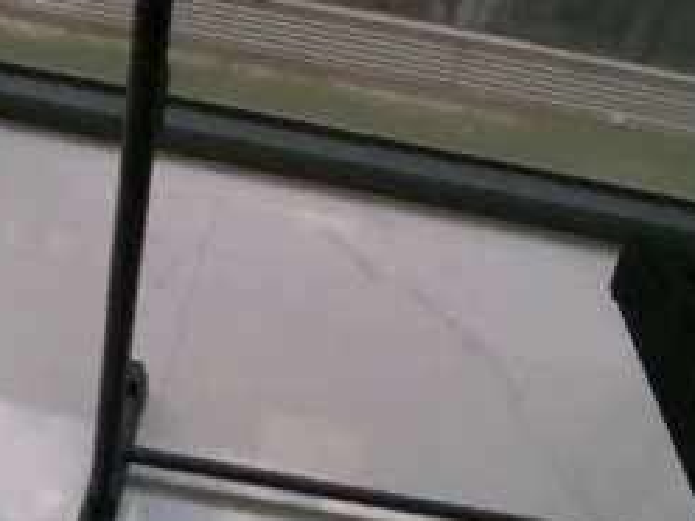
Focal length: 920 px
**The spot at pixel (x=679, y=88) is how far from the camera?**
It's about 1.55 metres away.

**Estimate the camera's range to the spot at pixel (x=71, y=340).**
1.15 metres, roughly.

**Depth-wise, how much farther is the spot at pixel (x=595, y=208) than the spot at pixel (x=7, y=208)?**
About 0.26 metres further away.

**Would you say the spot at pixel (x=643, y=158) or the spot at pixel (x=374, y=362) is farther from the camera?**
The spot at pixel (x=643, y=158) is the more distant one.

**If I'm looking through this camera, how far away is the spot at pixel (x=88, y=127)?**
It's about 1.51 metres away.

